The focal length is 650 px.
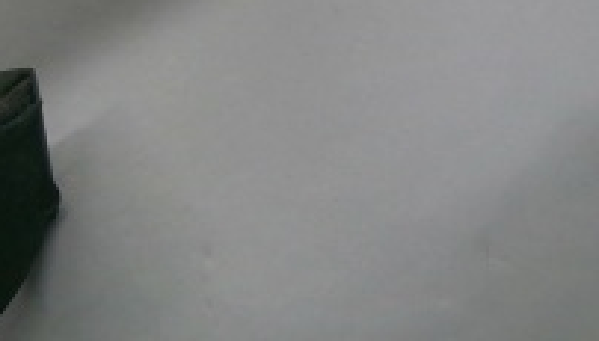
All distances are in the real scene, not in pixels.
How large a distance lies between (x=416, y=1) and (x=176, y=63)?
0.04 m

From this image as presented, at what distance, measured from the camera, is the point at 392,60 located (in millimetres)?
106

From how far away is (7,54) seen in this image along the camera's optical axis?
0.351ft

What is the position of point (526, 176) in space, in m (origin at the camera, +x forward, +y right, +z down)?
(0.100, 0.036, 0.001)

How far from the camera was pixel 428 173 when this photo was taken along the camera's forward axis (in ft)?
0.33

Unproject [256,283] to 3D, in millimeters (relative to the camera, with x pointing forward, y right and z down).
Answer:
(96, -6, 16)

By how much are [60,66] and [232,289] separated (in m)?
0.05

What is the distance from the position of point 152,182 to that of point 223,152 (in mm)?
12

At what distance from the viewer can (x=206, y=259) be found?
0.10m

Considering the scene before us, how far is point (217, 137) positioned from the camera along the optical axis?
10.2 centimetres

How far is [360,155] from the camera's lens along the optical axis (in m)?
0.10

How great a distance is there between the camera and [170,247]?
3.83 inches

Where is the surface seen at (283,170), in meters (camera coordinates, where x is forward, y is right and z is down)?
(0.100, -0.002, 0.000)

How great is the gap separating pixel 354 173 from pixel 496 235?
0.077 ft

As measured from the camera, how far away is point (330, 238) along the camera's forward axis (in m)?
0.10

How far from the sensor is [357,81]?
10.5cm

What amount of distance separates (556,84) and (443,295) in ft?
0.13
